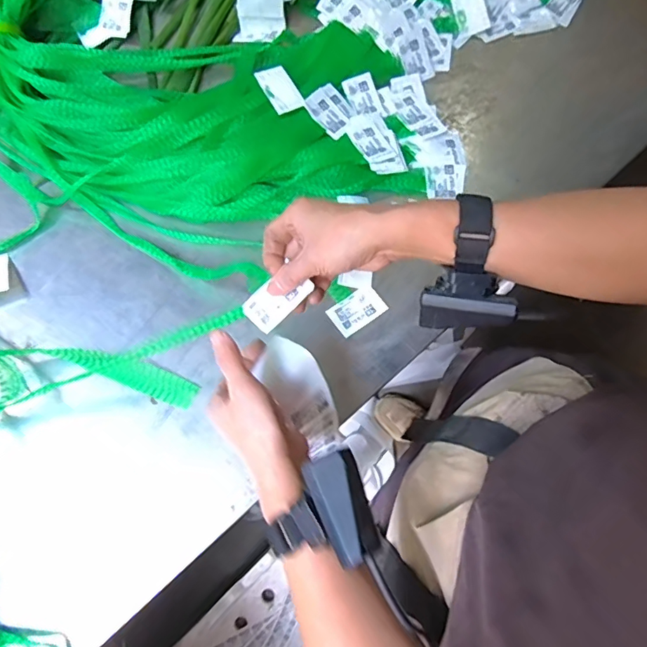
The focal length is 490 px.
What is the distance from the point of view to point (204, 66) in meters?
0.63

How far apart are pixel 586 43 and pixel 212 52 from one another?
50.8cm

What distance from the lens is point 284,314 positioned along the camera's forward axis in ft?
1.37

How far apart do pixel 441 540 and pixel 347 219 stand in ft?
0.86

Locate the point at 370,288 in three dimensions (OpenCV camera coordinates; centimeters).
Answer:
(5.4, -3.9, 55.5)

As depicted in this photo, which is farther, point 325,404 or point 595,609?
point 325,404

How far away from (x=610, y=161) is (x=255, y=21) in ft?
1.65

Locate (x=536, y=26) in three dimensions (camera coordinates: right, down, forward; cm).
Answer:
(29.1, -40.5, 66.7)

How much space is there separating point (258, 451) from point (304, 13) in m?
0.60

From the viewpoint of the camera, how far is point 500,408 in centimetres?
42.5

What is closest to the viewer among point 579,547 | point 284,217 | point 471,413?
point 579,547

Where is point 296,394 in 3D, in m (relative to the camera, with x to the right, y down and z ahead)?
(-0.024, 0.062, 0.430)

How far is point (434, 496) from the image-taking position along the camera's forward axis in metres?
0.42

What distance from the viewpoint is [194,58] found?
624 millimetres

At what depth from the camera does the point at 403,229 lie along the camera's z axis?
35.4cm

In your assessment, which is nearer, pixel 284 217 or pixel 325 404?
pixel 284 217

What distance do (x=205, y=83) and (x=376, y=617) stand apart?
64.5 cm

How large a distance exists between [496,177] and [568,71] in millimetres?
212

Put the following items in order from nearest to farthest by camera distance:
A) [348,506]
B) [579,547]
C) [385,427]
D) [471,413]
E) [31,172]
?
[579,547]
[348,506]
[471,413]
[31,172]
[385,427]

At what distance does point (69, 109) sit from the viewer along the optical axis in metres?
0.57

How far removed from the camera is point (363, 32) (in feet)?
2.06

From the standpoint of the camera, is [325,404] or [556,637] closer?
[556,637]

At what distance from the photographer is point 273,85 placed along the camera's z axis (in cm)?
58.0
